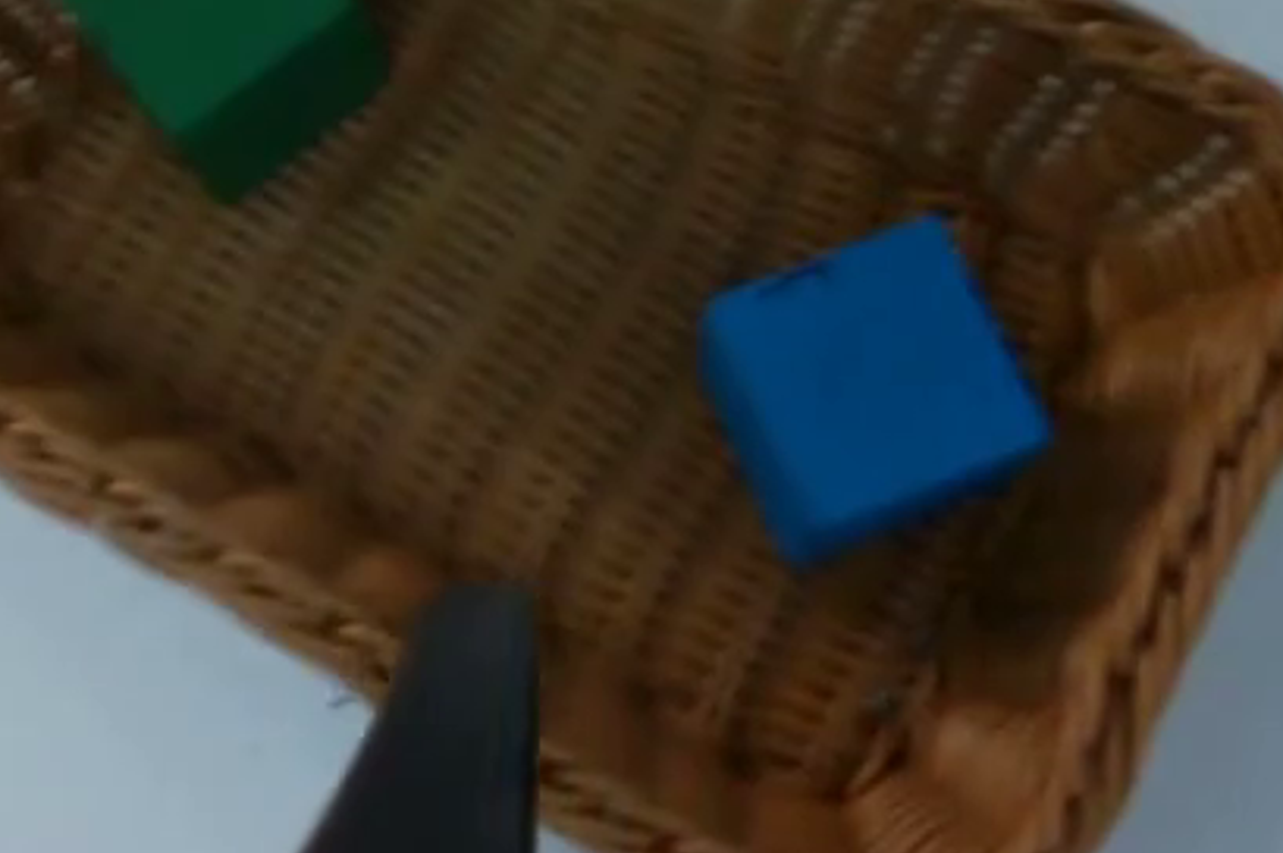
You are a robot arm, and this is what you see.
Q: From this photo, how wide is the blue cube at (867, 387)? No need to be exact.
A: 6 cm
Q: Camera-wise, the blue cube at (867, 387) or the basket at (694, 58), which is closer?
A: the blue cube
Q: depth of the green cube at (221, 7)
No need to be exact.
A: 40 cm
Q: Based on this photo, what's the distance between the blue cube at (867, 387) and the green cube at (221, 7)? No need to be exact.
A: 15 cm
